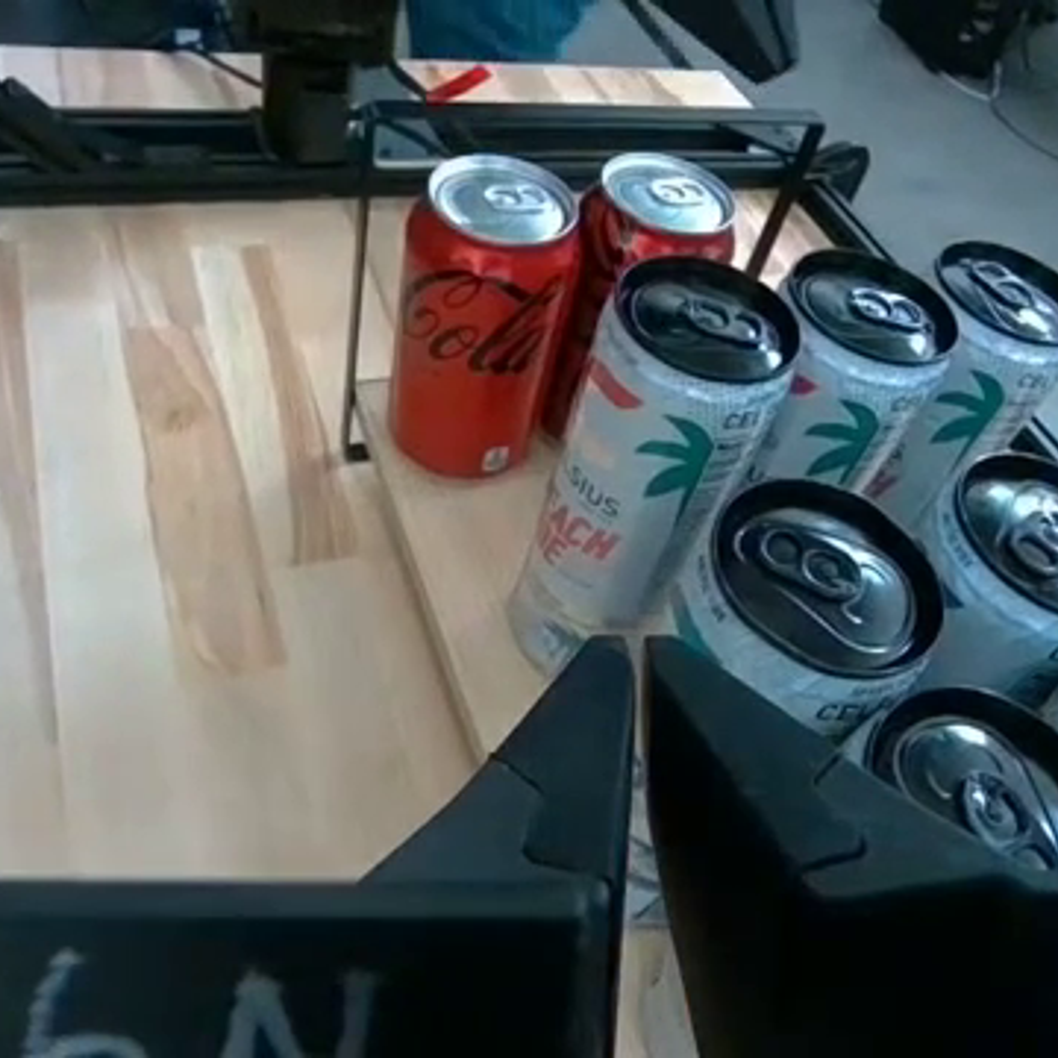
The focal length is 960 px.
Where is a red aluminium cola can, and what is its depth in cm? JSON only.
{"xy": [492, 248], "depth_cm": 32.2}
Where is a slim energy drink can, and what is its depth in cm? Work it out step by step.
Pixel: (806, 592)
Opposite edges: (715, 530), (919, 669)
Apparent size = sqrt((919 - 715)**2 + (669 - 530)**2) = 247 px
True size ~ 5.2 cm
Distance = focal length * true size / apparent size = 960 * 5.2 / 247 = 20.2 cm
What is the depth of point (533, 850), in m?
0.06
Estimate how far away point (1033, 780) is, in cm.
18.9
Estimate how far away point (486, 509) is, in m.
0.40
